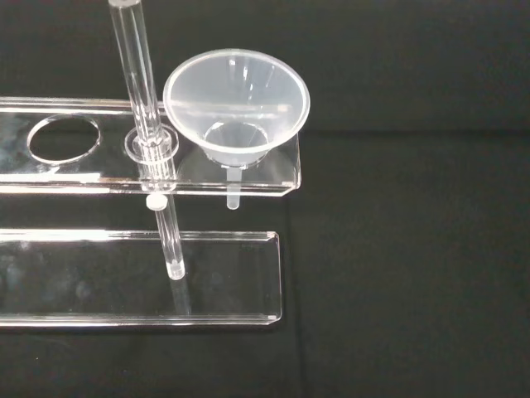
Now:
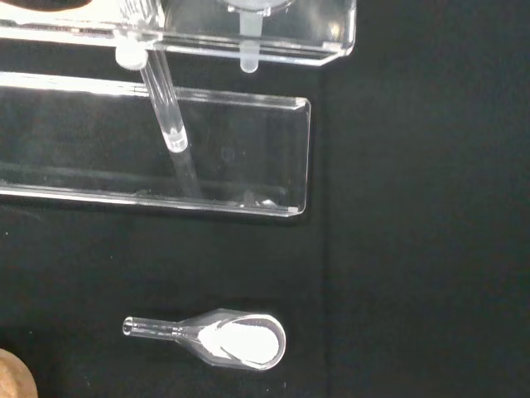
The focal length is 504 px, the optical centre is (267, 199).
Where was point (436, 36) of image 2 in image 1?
[368, 181]
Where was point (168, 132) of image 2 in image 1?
[170, 262]
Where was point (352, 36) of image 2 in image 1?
[300, 177]
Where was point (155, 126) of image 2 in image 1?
[158, 261]
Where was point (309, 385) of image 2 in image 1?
out of view
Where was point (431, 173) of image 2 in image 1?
[378, 282]
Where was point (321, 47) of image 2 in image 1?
[281, 184]
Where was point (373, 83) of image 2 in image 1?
[325, 218]
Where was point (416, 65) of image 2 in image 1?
[356, 203]
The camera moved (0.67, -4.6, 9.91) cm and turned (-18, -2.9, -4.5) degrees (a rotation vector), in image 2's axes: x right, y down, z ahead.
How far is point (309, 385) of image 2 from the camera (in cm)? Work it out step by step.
Same point in image 1: out of view, so can't triangulate
Depth by eye ≈ 33.2 cm
